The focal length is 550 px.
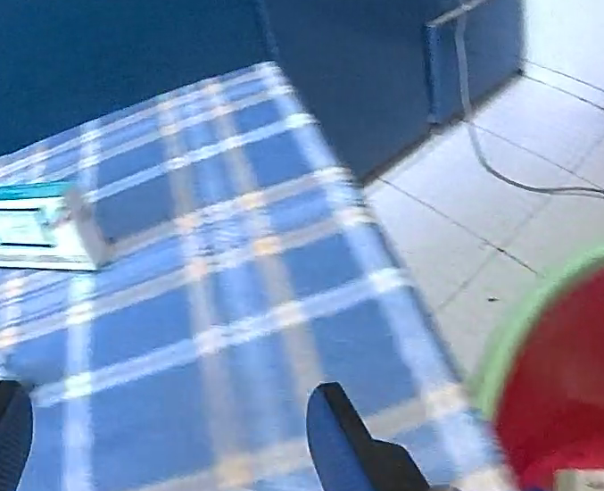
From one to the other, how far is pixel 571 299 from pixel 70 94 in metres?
0.622

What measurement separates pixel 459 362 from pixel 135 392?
0.713 metres

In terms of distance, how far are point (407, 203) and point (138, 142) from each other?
80.2cm

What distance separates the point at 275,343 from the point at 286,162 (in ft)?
0.431

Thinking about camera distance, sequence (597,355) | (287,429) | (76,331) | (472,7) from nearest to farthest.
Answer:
(287,429) → (76,331) → (597,355) → (472,7)

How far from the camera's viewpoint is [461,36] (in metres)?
1.112

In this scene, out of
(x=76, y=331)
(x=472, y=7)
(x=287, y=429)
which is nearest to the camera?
(x=287, y=429)

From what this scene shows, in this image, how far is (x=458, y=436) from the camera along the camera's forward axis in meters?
0.191

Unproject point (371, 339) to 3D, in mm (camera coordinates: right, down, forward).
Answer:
(30, 39, 230)

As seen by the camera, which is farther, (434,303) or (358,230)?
(434,303)

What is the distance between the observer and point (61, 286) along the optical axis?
0.950ft

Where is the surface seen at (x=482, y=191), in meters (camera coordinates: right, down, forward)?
(0.380, -0.110, 1.099)

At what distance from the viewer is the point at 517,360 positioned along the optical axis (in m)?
0.244

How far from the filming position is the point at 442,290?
95.0cm

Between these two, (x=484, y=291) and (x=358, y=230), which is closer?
(x=358, y=230)

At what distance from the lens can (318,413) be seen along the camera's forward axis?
0.116 metres

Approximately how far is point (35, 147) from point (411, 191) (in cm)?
84.4

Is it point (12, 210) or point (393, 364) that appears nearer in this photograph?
point (393, 364)

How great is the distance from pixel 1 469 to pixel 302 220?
22.1 centimetres

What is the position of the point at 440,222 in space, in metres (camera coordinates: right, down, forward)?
(0.275, -0.044, 1.059)

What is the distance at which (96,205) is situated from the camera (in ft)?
1.112

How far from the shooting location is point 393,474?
8.9 cm

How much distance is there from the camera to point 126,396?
0.229 m
